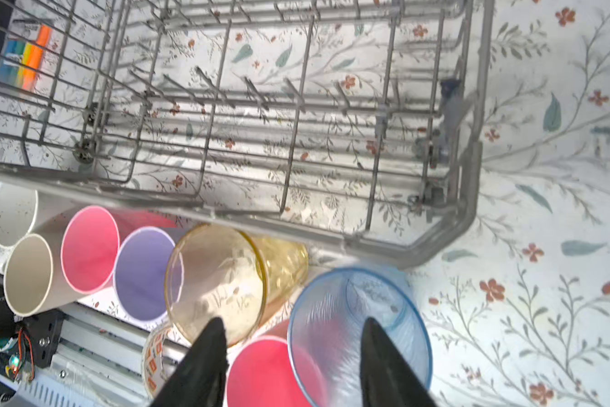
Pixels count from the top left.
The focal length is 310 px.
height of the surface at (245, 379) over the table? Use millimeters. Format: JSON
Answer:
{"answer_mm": 74}
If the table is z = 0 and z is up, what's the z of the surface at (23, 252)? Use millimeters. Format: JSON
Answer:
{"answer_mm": 94}
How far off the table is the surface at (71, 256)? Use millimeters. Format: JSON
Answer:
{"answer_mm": 91}
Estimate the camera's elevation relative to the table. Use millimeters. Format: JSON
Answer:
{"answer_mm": 333}
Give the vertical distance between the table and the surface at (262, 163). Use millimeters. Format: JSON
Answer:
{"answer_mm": 0}
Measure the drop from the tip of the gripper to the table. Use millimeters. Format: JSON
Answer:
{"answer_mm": 237}
